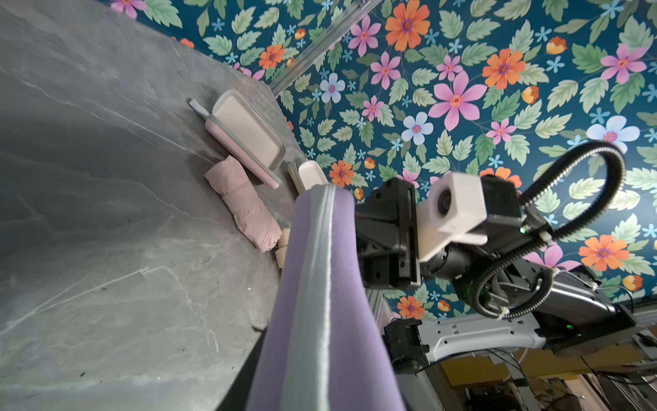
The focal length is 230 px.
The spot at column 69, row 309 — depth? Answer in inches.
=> 7.7
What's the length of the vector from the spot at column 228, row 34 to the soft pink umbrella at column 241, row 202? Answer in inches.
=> 16.7
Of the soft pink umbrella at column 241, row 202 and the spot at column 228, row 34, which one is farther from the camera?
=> spot at column 228, row 34
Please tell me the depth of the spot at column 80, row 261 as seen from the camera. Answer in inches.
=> 8.4
